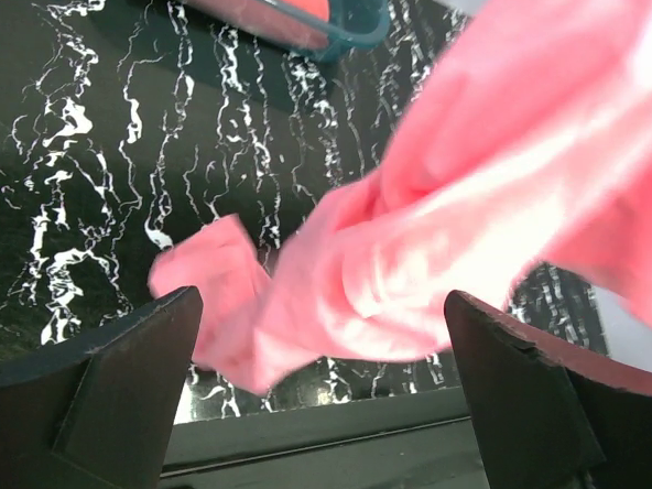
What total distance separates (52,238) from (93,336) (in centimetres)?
33.6

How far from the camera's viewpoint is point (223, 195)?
474 millimetres

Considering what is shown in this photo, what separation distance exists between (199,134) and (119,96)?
0.288 feet

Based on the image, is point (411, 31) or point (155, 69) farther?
point (411, 31)

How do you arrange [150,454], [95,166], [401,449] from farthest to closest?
[401,449] → [95,166] → [150,454]

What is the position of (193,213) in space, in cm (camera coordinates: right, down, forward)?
(-13.9, -3.3, 45.0)

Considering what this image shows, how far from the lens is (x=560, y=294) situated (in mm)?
749

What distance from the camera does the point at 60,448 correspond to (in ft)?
0.242

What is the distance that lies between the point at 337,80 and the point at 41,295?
0.459 m

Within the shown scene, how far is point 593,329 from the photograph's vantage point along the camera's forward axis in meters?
0.773

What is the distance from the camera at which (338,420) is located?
1.533 feet

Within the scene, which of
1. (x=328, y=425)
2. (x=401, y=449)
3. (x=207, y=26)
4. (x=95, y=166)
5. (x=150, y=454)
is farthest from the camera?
(x=207, y=26)

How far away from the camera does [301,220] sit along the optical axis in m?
0.517

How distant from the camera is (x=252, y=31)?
549 mm

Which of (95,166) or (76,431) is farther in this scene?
(95,166)

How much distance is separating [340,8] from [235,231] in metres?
0.426

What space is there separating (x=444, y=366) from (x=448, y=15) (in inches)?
26.23

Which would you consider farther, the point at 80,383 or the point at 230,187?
the point at 230,187

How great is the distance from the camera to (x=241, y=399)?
1.379ft

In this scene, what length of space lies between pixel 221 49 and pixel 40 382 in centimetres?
53.8

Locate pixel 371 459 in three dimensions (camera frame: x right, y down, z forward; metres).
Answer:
(0.051, 0.238, 0.470)

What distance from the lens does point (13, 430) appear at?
0.206 feet

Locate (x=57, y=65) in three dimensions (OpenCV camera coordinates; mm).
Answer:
(-265, -177, 423)
